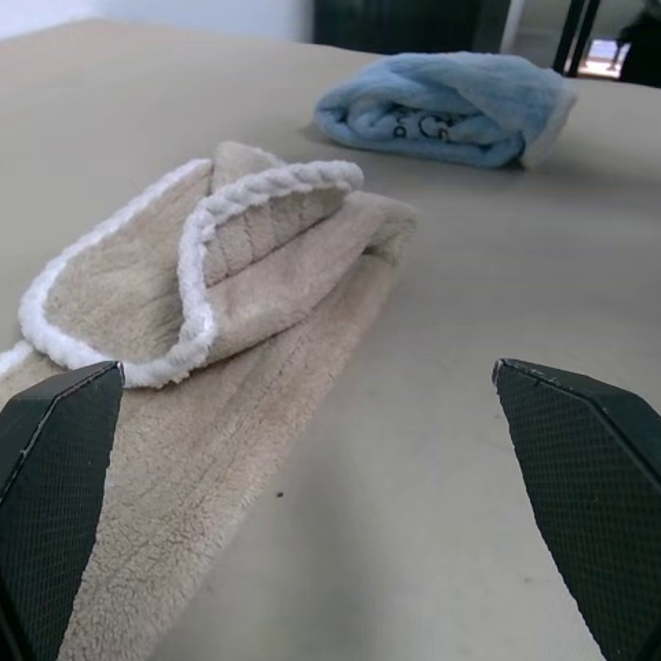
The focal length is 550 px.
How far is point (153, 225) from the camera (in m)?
0.252
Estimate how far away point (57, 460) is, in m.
0.074
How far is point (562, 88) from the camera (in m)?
0.325
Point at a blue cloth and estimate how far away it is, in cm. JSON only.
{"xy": [446, 112], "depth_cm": 34.6}
